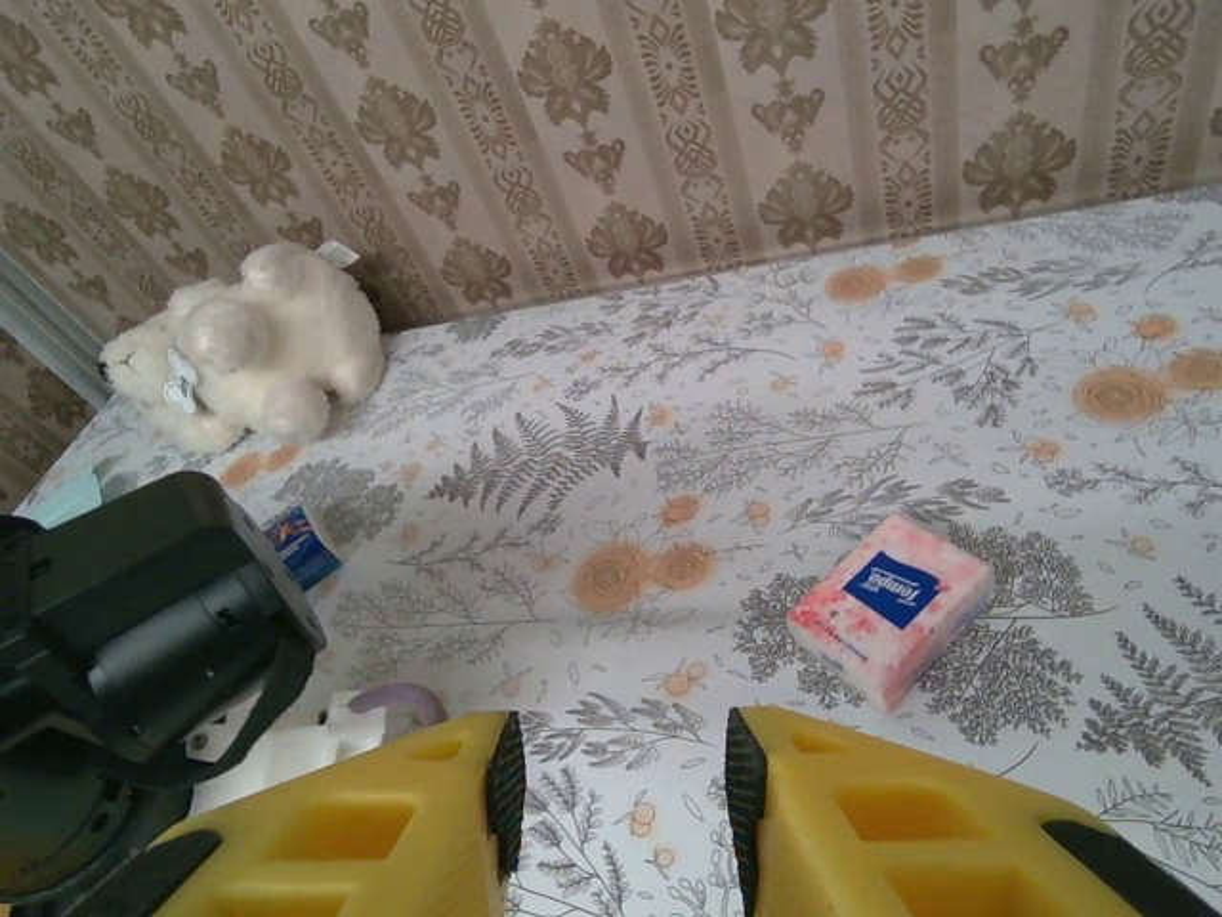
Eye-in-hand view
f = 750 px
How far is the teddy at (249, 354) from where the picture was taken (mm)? 533 millimetres
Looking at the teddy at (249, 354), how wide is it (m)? 0.209 metres
